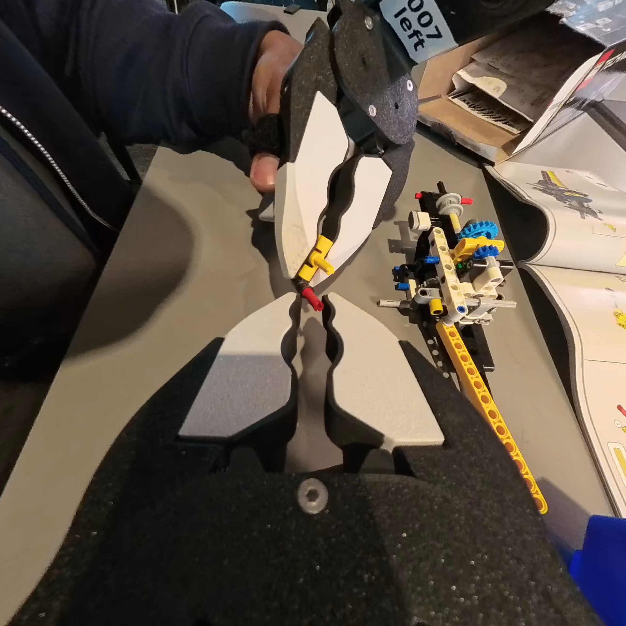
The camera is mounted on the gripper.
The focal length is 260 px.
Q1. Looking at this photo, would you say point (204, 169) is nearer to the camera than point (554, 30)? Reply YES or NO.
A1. YES.

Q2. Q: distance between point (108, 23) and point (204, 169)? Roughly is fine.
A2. 12 cm.

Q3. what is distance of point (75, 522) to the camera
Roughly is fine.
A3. 5 cm.

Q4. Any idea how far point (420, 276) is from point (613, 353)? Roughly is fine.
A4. 13 cm.

